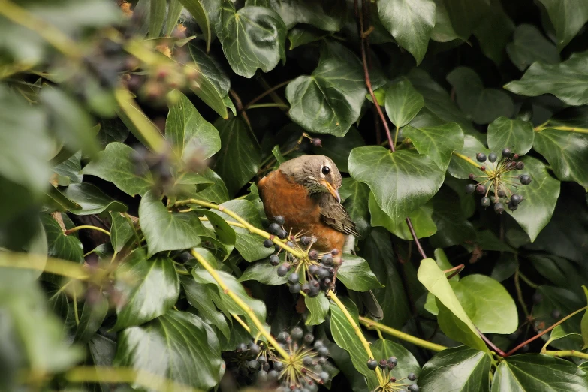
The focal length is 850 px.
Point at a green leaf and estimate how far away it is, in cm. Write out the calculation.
Location: (176, 348)
Endpoints: (119, 339), (222, 360)
Span in pixels = √((222 − 119)² + (360 − 339)²) = 105 px
Real span ≈ 7.9 cm
Distance from the camera = focal length × real span / span in pixels = 850 × 7.9 / 105 = 64.0 cm
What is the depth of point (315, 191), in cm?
93.2
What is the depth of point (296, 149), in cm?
93.4
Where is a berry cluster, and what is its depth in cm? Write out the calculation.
Location: (282, 368)
Endpoints: (229, 364), (326, 362)
Span in pixels = √((326 − 229)² + (364 − 362)²) = 97 px
Real span ≈ 7.6 cm
Distance from the camera = focal length × real span / span in pixels = 850 × 7.6 / 97 = 66.6 cm
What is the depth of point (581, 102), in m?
0.950
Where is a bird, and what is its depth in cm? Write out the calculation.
Location: (313, 207)
Endpoints: (283, 162), (382, 317)
Span in pixels = √((382 − 283)² + (317 − 162)²) = 184 px
Real span ≈ 19.7 cm
Distance from the camera = focal length × real span / span in pixels = 850 × 19.7 / 184 = 91.0 cm
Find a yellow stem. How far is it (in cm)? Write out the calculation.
Location: (240, 304)
Endpoints: (192, 249), (289, 360)
Span in pixels = √((289 − 192)² + (360 − 249)²) = 147 px
Real span ≈ 10.5 cm
Distance from the camera = focal length × real span / span in pixels = 850 × 10.5 / 147 = 60.7 cm
